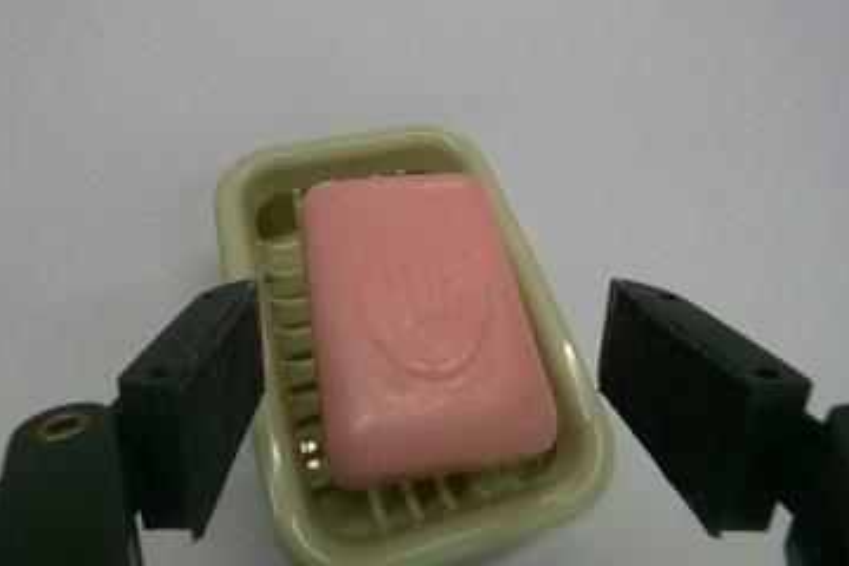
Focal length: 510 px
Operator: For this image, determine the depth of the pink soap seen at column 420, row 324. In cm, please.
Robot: 11.9 cm
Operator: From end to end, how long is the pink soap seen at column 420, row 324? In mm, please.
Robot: 76 mm
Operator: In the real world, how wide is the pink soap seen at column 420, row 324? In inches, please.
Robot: 2.0 in
